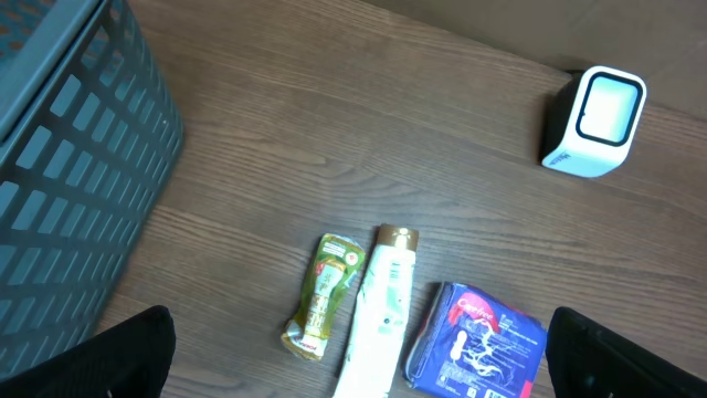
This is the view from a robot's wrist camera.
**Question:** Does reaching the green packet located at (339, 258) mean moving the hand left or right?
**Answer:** Left.

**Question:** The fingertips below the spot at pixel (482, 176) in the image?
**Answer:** Yes.

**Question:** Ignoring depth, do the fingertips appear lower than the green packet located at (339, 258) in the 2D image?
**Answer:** Yes.

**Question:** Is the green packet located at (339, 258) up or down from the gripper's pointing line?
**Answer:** You'd move down.

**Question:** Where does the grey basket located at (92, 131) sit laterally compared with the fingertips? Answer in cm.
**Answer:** It's 18.8 cm to the left.

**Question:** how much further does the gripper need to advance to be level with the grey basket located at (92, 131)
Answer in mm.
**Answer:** Approx. 179 mm.

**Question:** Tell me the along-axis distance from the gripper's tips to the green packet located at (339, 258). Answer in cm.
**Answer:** Something like 25.9 cm.

